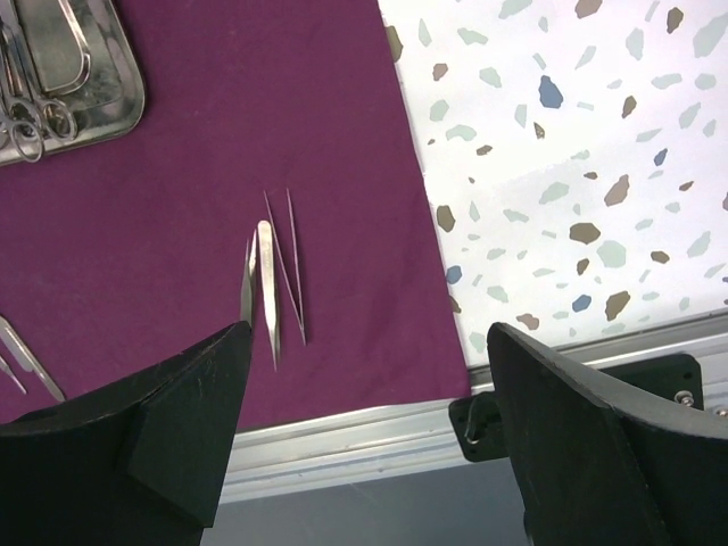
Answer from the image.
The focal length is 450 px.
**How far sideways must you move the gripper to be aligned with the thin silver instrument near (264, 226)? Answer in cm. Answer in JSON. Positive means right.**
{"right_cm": -8.0}

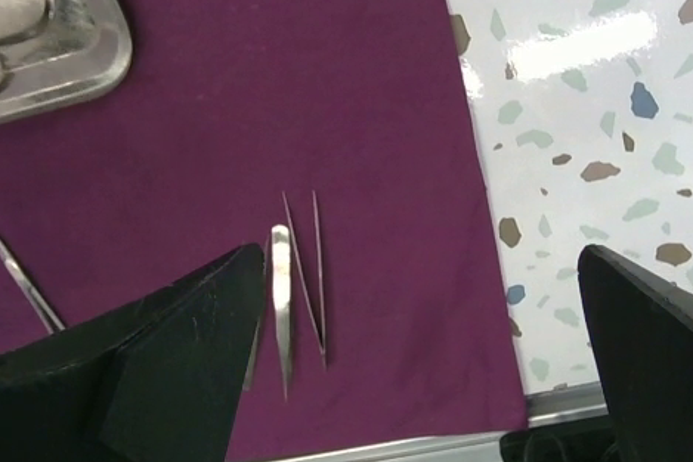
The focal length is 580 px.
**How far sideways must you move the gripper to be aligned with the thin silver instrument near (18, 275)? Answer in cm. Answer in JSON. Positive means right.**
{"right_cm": -25.6}

